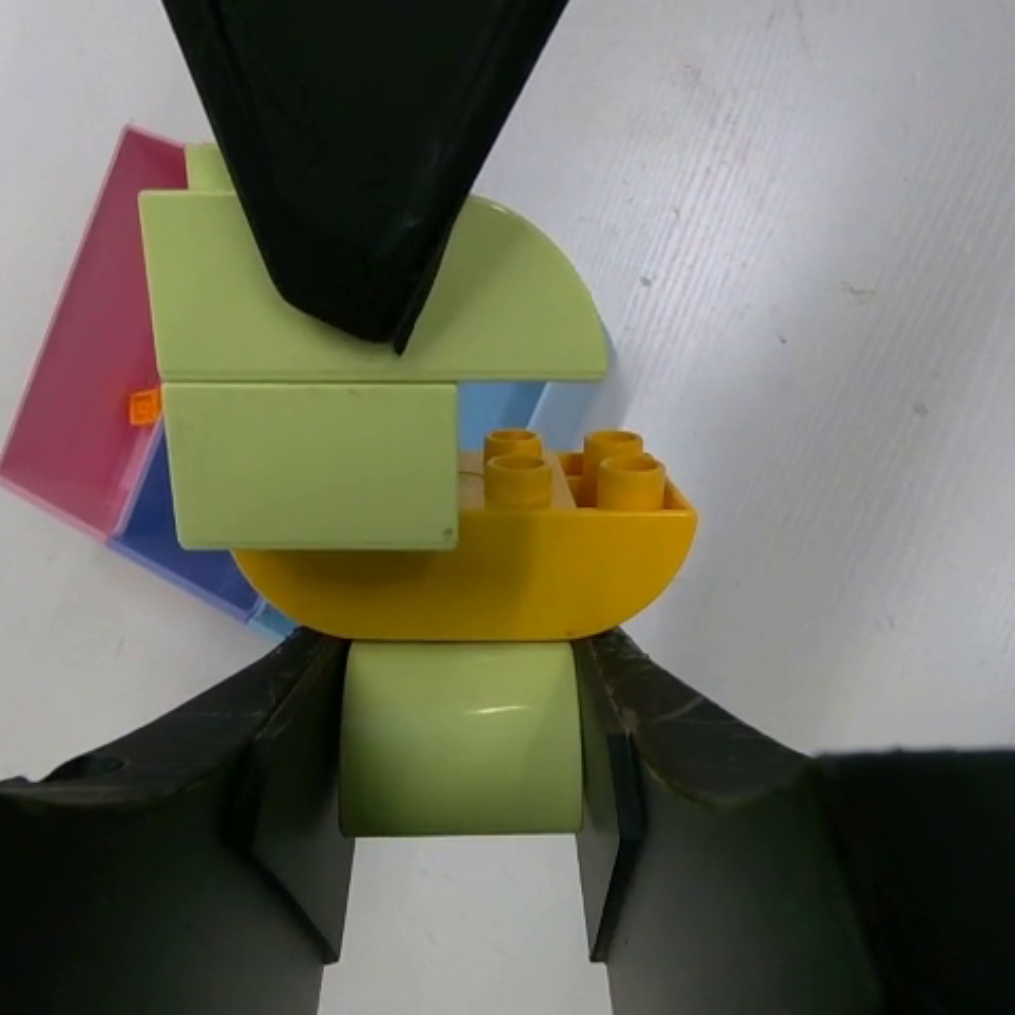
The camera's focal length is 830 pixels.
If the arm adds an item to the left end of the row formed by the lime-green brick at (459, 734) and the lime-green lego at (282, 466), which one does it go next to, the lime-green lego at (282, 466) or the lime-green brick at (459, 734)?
the lime-green lego
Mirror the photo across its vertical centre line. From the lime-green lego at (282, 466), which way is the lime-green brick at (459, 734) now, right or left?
left
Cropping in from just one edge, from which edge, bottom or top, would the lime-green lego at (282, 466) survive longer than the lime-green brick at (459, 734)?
bottom
